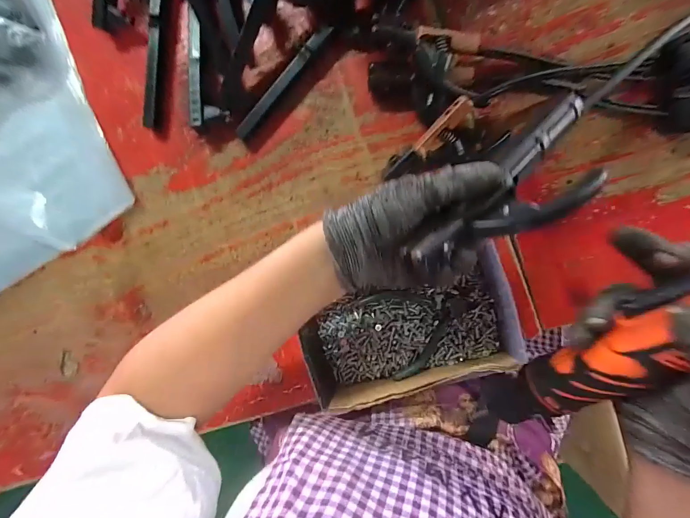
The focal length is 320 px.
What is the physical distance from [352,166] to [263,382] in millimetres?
270

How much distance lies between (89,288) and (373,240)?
391 millimetres

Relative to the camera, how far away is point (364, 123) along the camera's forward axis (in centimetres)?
35.5

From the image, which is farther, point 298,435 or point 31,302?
point 31,302

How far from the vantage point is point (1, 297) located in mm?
424

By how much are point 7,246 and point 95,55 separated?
0.897 ft

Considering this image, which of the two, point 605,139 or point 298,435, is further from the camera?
point 605,139

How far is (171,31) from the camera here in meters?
0.370

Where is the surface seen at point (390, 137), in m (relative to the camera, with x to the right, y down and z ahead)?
(0.049, -0.132, 0.352)

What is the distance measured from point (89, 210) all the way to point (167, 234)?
0.122 m

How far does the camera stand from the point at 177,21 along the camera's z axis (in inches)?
14.46

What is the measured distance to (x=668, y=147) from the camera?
314mm

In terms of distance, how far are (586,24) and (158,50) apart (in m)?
0.452

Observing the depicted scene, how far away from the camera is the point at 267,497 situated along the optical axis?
0.618ft

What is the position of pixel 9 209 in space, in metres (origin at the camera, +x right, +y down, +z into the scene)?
(-0.440, -0.065, 0.425)

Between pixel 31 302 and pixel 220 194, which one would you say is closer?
pixel 220 194

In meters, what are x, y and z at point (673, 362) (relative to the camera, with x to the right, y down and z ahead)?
(0.171, 0.054, 0.169)

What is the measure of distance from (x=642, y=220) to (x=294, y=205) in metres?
0.357

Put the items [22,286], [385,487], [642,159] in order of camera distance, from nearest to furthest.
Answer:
[385,487] < [642,159] < [22,286]

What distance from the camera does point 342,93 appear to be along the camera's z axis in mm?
356

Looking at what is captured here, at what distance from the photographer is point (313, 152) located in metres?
0.362

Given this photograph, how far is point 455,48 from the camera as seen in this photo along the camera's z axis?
316 millimetres

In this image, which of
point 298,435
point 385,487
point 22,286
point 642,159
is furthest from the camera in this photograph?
point 22,286
